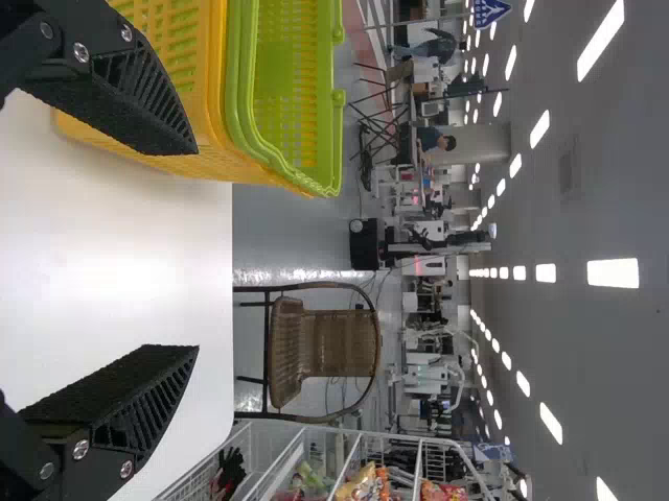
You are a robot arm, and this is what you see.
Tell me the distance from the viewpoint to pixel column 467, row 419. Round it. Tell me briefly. Looks like 989 cm.
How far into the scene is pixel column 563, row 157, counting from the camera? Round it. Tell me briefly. 536 cm.
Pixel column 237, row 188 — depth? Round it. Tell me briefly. The depth is 220 cm.
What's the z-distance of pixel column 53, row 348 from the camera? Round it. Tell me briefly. Around 37 cm.
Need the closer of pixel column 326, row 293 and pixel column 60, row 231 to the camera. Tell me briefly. The closer one is pixel column 60, row 231.
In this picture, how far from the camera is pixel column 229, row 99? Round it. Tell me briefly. Looks like 28 cm.
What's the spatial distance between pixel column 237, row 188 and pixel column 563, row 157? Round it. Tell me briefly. They're about 478 cm apart.
